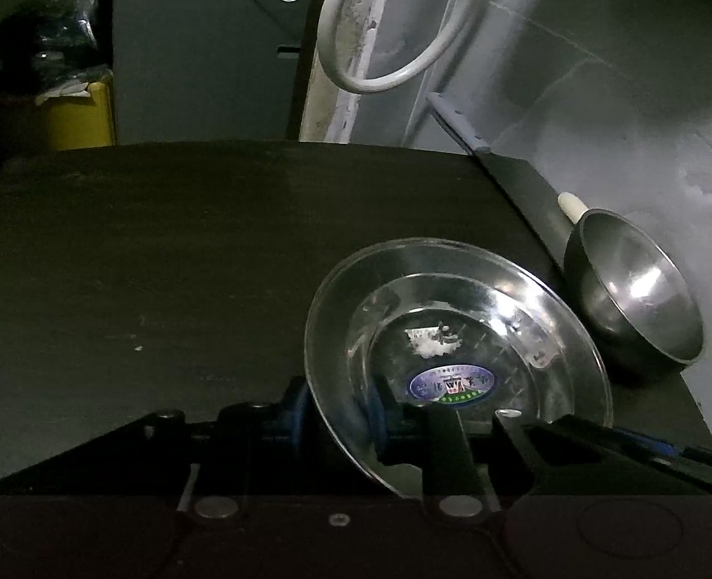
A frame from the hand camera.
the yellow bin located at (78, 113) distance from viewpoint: 104.0 cm
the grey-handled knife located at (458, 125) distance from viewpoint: 37.7 cm
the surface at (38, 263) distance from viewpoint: 17.8 cm
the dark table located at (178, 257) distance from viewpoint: 20.7 cm
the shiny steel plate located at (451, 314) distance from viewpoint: 20.1 cm
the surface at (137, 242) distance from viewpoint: 20.6 cm
